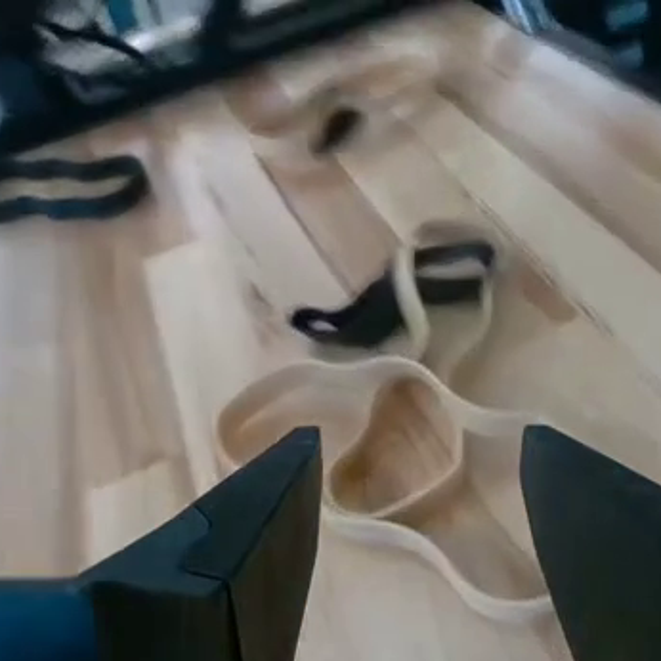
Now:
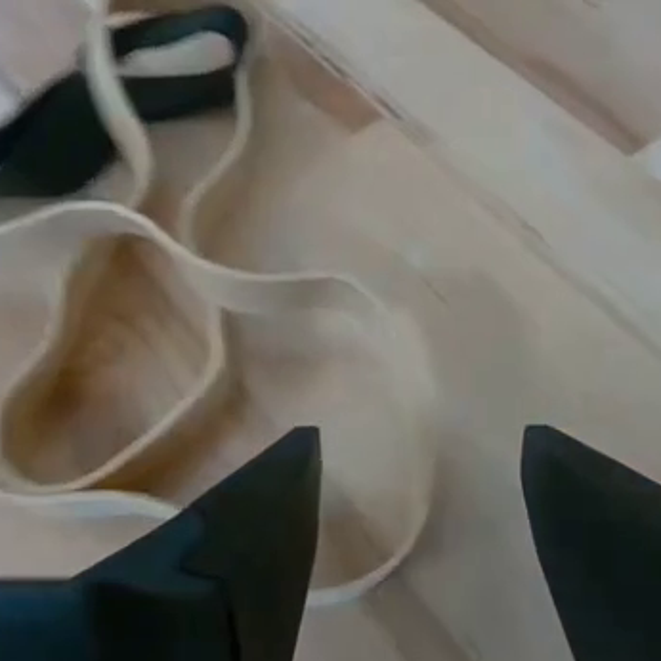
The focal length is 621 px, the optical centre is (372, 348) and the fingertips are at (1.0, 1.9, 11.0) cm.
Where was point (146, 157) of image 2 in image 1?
[423, 328]
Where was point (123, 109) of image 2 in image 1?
[414, 299]
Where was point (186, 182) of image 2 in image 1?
[447, 346]
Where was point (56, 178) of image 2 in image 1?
[366, 337]
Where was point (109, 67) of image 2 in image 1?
[410, 273]
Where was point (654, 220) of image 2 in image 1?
out of view
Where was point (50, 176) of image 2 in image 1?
[363, 336]
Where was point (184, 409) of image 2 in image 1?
[432, 488]
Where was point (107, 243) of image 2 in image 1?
[395, 381]
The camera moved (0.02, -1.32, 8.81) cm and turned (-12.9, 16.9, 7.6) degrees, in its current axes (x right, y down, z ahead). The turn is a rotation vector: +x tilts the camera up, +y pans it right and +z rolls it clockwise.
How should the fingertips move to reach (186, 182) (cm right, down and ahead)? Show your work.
Same point in image 1: (447, 346)
Lens distortion: small
Without the rotation = (447, 346) rotated by (12.9, -16.9, -7.6) degrees = (251, 205)
Shift in x = 251 − 186 = 65 px
Pixels from centre = 251 − 372 = -121 px
Depth = (focal length × move right − pixels from centre × move ahead) / shift = (621 × 0.02 − (-121) × 8.81) / 65 = (12.42 − (-1066.01)) / 65 = 1078.43 / 65 = 16.6 cm
Right of the camera = (x − centre x) × depth / focal length = (186 − 372) × 16.6 / 621 = -5.0 cm
Down from the camera = (y − centre y) × depth / focal length = (182 − 348) × 16.6 / 621 = -4.4 cm
Offset = (right, down, depth) − fingertips = (-5.0, -4.4, 16.6) − (1.0, 1.9, 11.0) = (-6.0, -6.3, 5.6) cm
Would closing now pinch that exact spot? no
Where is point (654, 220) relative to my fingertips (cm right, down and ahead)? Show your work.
Same point in image 1: out of view, so can't triangulate
Estimated depth ≈ 16.5 cm
Right of the camera = (x − centre x) × depth / focal length = (654 − 372) × 16.5 / 621 = 7.5 cm
Down from the camera = (y − centre y) × depth / focal length = (220 − 348) × 16.5 / 621 = -3.4 cm
Offset = (right, down, depth) − fingertips = (7.5, -3.4, 16.5) − (1.0, 1.9, 11.0) = (6.5, -5.3, 5.5) cm
Would closing now pinch that exact spot? no
